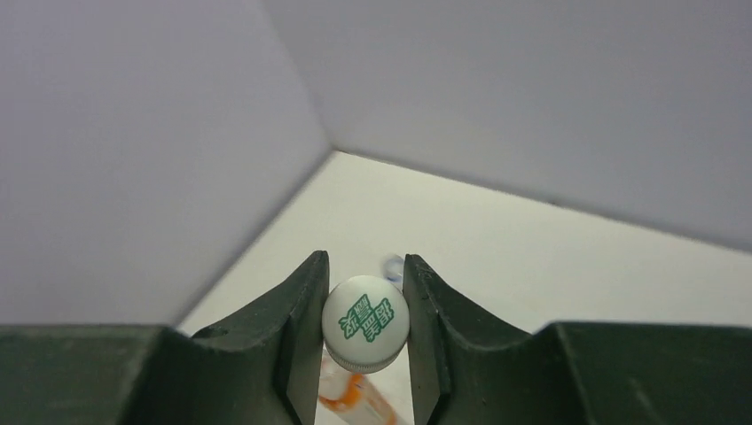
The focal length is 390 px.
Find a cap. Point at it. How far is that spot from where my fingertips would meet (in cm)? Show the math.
Where the fingertips would meet: pixel (365, 259), depth ~ 14.9 cm
Cap: pixel (364, 314), depth ~ 12.0 cm
Ahead = object depth - fingertip depth = 12.0 - 14.9 = -2.9 cm
Right of the fingertips ~ 0.0 cm
Down from the fingertips ~ 1.4 cm
Total distance = sqrt(ahead**2 + right**2 + down**2) = sqrt((-2.9)**2 + 0.0**2 + 1.4**2) = 3.2 cm
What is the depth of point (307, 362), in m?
0.098
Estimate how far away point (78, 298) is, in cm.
63.7
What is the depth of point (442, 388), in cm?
6.9
